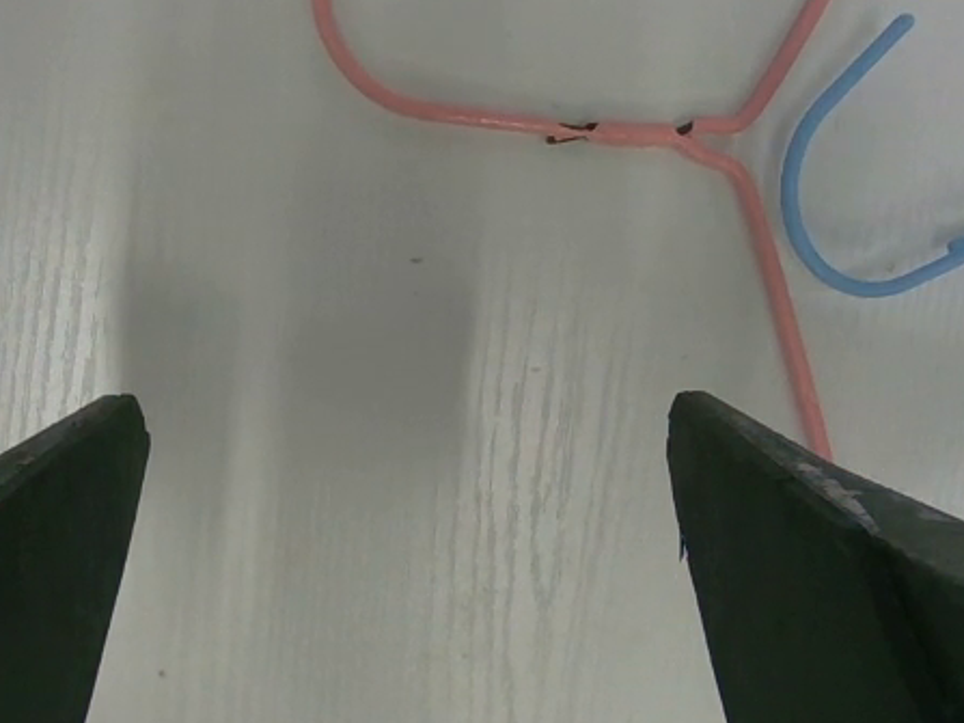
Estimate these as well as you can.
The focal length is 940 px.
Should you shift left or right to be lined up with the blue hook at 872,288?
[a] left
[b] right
b

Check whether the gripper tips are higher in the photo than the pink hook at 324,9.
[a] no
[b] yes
a

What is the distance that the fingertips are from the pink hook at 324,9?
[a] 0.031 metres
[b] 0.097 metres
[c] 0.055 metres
b

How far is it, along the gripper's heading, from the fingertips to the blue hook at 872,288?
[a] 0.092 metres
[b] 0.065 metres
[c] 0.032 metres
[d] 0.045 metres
b

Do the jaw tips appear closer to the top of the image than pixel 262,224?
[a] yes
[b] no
b

